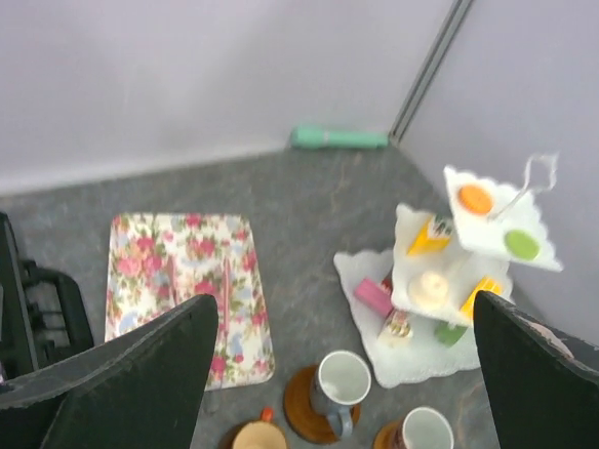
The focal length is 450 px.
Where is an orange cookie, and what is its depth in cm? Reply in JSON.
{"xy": [474, 197], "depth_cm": 58.3}
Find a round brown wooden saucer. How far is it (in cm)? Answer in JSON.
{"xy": [308, 422], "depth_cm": 58.4}
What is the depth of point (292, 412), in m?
0.59
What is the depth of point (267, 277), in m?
0.72
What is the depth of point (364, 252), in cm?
80.7
